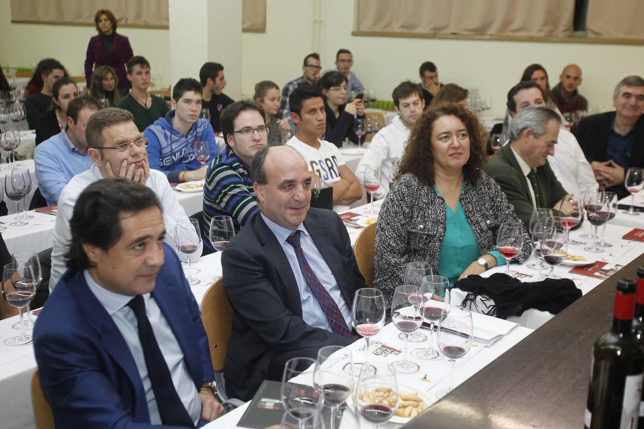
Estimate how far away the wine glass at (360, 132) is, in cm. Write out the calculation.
Edge pixels: (359, 116), (360, 145)
Actual size ≈ 27.7 cm
Size in pixels = √((360 − 359)² + (145 − 116)²) = 29 px
Focal length ≈ 610 px
Depth = focal length × actual size ÷ size in pixels = 610 × 27.7 ÷ 29 = 582.7 cm
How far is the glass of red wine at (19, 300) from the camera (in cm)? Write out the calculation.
Edge pixels: (16, 262), (16, 346)
Actual size ≈ 28.1 cm
Size in pixels = 346 − 262 = 84 px
Depth = focal length × actual size ÷ size in pixels = 610 × 28.1 ÷ 84 = 204.1 cm
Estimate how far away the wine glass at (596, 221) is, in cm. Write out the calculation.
Edge pixels: (598, 192), (596, 252)
Actual size ≈ 28.5 cm
Size in pixels = √((598 − 596)² + (252 − 192)²) = 60 px
Depth = focal length × actual size ÷ size in pixels = 610 × 28.5 ÷ 60 = 289.8 cm
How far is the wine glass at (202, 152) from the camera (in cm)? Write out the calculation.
Edge pixels: (199, 138), (202, 167)
Actual size ≈ 21.9 cm
Size in pixels = √((202 − 199)² + (167 − 138)²) = 29 px
Depth = focal length × actual size ÷ size in pixels = 610 × 21.9 ÷ 29 = 460.7 cm
